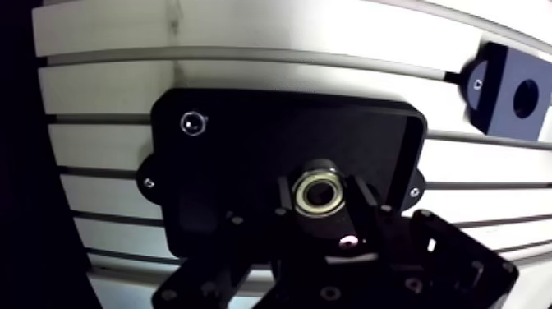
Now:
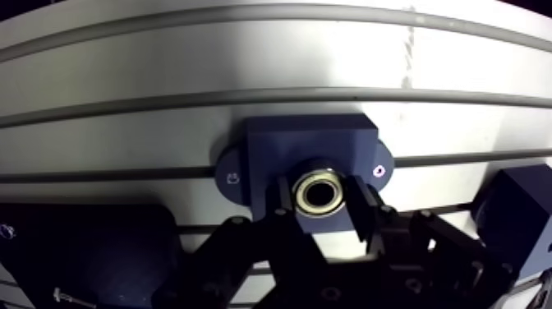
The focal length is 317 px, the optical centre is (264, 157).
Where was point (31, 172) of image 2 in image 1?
[264, 51]
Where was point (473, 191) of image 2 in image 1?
out of view
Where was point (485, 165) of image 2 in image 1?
out of view
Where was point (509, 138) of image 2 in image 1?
out of view
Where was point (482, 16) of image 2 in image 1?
out of view
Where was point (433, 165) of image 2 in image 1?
out of view
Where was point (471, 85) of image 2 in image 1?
out of view
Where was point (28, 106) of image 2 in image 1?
out of view
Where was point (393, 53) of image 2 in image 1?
out of view
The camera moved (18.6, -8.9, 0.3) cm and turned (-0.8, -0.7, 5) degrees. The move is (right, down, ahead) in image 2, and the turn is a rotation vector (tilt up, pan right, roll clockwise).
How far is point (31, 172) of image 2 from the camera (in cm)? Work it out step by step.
Match in image 1: (264, 51)
Lens distortion: too large to triangulate
Estimated depth ≈ 20.7 cm
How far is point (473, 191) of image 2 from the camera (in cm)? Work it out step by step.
Match in image 1: out of view, so can't triangulate
Estimated depth ≈ 22.8 cm
